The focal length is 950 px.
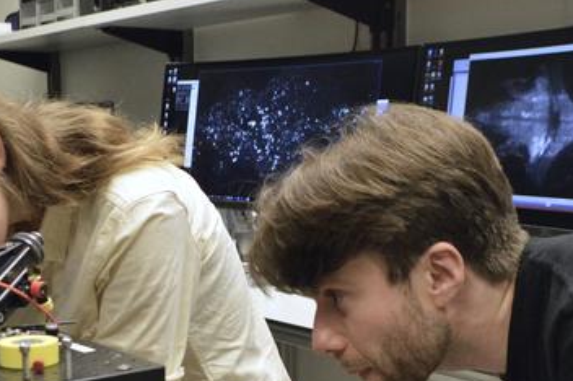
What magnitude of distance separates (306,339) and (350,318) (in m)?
0.79

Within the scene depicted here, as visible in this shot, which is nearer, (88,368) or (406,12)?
(88,368)

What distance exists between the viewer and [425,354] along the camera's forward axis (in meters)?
1.03

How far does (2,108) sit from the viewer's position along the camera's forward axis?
4.38 feet

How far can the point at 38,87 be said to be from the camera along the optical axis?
13.5ft

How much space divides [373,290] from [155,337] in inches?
10.9

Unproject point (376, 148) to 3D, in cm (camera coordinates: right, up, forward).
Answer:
(10, 4, 103)

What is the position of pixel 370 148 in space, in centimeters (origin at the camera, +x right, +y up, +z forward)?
(9, 4, 103)

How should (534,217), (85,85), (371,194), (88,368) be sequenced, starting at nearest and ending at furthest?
(88,368) → (371,194) → (534,217) → (85,85)

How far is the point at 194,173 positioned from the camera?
255 centimetres

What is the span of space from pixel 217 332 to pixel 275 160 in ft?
3.57

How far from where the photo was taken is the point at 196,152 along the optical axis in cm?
255

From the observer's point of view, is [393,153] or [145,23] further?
[145,23]

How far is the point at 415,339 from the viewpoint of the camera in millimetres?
1027

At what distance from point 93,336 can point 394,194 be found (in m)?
0.43

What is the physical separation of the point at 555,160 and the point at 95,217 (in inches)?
35.3

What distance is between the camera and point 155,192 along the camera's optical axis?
3.94 ft

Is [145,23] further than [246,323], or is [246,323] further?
[145,23]

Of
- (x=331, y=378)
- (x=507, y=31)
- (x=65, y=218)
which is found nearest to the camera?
(x=65, y=218)

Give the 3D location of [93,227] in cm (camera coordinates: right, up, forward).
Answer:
(-25, -5, 122)

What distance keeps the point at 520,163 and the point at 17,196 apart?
95cm

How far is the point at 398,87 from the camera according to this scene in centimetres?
205

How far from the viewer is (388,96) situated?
6.76ft
